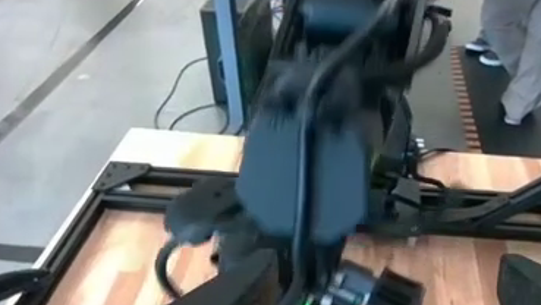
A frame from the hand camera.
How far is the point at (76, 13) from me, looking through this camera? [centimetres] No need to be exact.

About 361 cm.

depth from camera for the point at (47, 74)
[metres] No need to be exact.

About 2.95 m.

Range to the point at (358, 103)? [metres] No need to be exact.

About 0.22 m.

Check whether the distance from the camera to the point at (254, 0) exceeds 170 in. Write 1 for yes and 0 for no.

0

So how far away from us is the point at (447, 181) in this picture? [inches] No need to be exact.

About 27 in.

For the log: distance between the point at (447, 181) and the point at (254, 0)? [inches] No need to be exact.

About 62 in.

